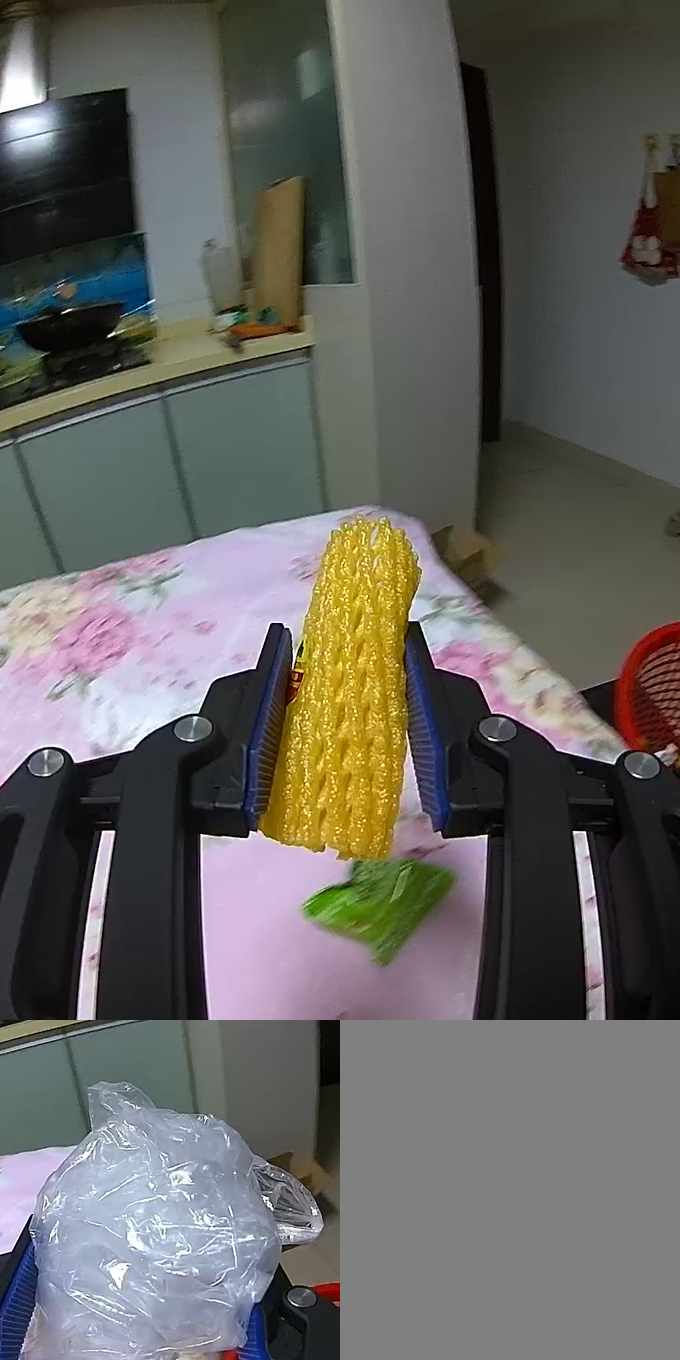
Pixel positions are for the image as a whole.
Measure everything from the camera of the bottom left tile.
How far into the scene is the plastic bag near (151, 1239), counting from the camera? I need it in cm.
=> Around 9.0 cm
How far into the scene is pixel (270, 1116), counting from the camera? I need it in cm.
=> Around 111.7 cm
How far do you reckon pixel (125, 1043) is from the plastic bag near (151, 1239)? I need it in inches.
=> Around 45.5 in
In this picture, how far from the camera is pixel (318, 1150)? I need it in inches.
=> Around 64.9 in
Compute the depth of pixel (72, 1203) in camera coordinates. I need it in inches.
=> Around 4.0 in
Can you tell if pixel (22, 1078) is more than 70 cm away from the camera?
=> Yes
